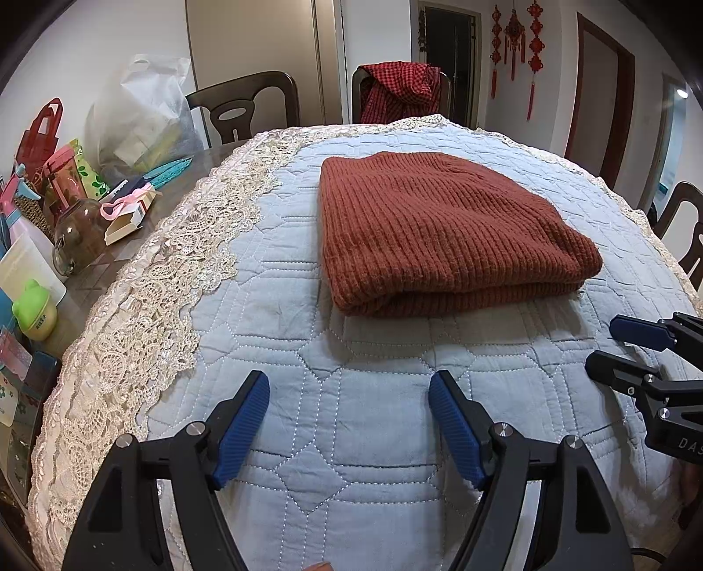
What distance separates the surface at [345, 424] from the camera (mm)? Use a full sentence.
Seen from the camera, the surface at [345, 424] lies at a depth of 108 millimeters.
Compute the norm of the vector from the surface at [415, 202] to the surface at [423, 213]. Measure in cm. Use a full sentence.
The surface at [415, 202] and the surface at [423, 213] sit about 2.0 centimeters from each other.
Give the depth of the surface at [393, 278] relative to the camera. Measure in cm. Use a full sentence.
Looking through the camera, the surface at [393, 278] is about 12.0 centimeters away.
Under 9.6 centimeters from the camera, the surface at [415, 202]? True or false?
False.
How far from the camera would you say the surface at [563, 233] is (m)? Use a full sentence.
Relative to the camera, the surface at [563, 233] sits at a depth of 0.131 meters.
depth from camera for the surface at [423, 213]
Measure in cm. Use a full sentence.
The surface at [423, 213] lies at roughly 13.8 centimeters from the camera.
